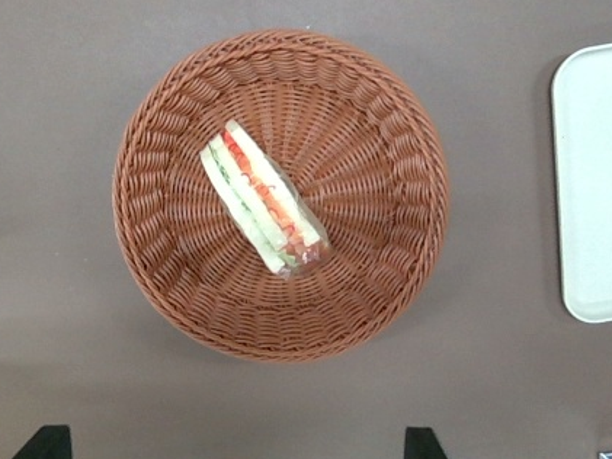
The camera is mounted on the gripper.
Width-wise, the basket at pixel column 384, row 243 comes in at 29.3 cm.
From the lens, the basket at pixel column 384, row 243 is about 54.3 cm away.
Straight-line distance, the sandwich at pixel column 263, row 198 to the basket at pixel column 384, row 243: 14.9 cm.
